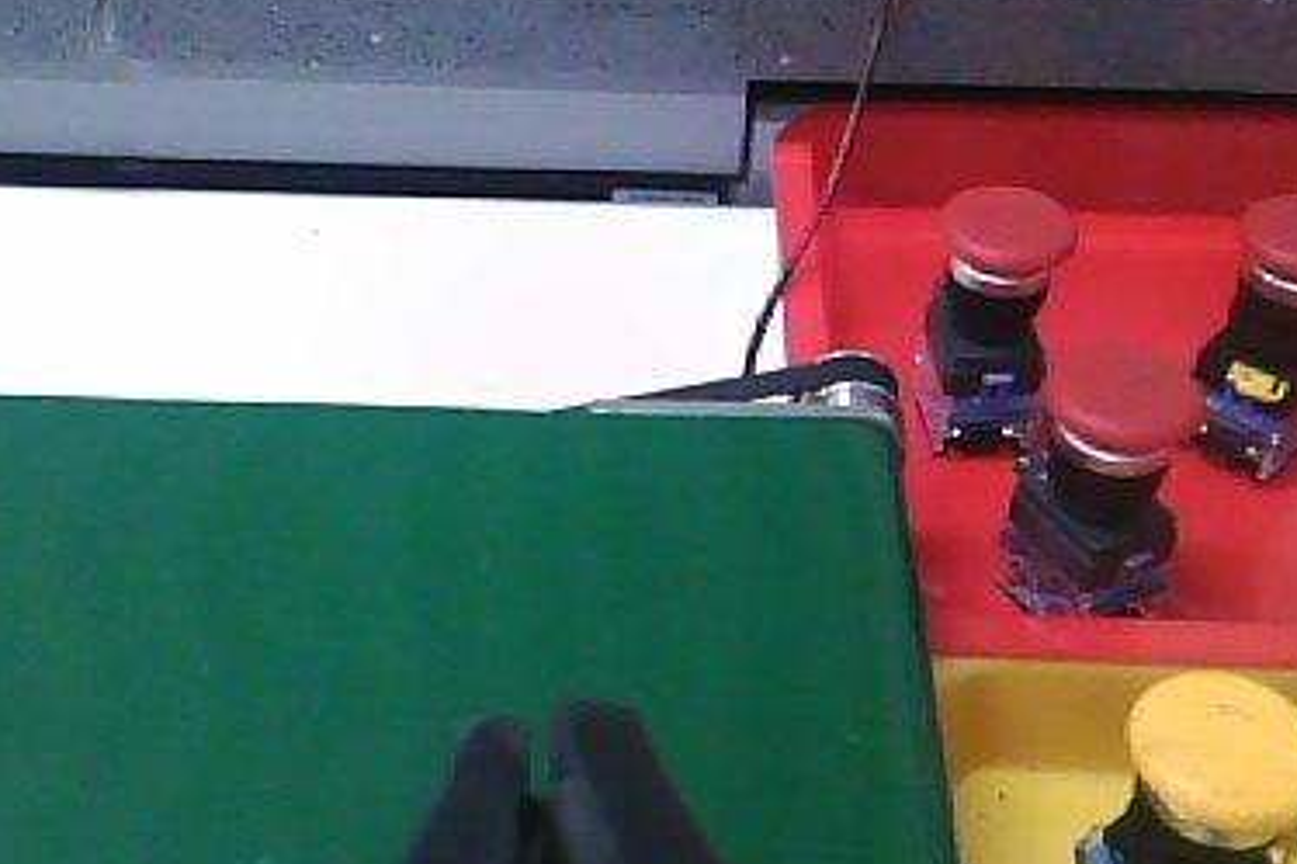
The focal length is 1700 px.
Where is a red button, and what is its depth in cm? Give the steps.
Position in the image: (1007, 230)
Opposite edges: (945, 230), (1076, 230)
Apparent span = 1076 − 945 = 131 px
True span ≈ 3.5 cm
Depth = focal length × true span / apparent span = 1700 × 3.5 / 131 = 45.4 cm
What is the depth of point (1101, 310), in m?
0.564
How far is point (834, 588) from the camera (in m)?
0.381
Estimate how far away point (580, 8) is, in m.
0.563
